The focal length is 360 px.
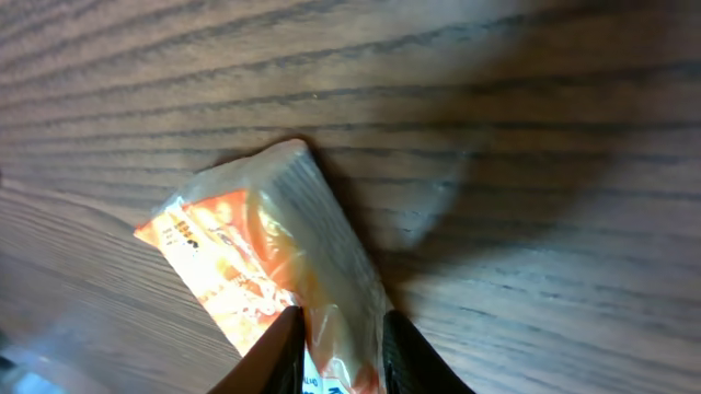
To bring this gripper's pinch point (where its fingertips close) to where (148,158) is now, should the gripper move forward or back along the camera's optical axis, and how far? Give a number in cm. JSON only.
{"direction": "forward", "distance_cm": 2.5}

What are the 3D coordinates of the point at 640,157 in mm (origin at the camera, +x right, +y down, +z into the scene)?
(52, -7, 63)

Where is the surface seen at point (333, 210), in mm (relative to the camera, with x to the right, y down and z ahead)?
(-4, 4, 94)

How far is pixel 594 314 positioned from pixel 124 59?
0.140 meters

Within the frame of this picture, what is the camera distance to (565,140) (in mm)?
66

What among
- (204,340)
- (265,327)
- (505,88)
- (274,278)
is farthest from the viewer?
(204,340)

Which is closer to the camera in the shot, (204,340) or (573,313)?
(573,313)

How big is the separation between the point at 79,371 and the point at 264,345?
44.3cm

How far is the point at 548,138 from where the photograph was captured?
6.7 centimetres

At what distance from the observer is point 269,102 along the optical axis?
3.44 inches

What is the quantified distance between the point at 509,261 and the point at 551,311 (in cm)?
1.8

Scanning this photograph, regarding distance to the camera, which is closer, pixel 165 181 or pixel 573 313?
pixel 573 313

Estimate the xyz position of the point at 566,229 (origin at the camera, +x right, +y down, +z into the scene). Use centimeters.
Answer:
(4.7, 0.7, 7.5)

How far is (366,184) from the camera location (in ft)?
0.294

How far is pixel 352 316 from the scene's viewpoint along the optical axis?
90mm

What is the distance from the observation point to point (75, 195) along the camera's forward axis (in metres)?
0.156

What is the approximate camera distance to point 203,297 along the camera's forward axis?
0.368 feet

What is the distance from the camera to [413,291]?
0.104m

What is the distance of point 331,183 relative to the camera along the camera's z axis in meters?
0.094

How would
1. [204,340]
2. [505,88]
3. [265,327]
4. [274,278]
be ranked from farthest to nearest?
[204,340], [265,327], [274,278], [505,88]

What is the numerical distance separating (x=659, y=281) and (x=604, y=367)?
0.107ft

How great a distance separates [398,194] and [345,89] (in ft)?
0.092

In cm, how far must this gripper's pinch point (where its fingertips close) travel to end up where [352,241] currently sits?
2.3

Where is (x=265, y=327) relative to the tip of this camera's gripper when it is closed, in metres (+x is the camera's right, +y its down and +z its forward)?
(-0.025, 0.005, 0.013)

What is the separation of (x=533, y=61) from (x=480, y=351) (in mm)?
85

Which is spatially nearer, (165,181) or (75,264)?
(165,181)

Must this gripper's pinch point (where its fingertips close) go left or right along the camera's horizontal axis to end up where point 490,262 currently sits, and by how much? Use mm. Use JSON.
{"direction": "right", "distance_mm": 35}
